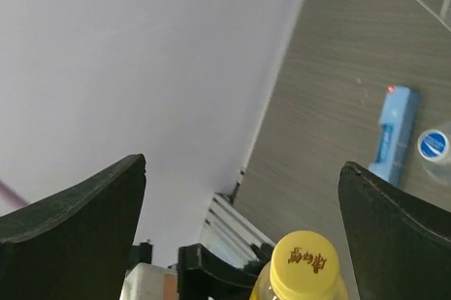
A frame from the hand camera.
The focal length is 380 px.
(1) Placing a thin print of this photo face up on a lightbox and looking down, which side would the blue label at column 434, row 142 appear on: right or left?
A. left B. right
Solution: B
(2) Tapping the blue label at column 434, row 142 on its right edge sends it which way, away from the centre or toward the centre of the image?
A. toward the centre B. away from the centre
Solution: A
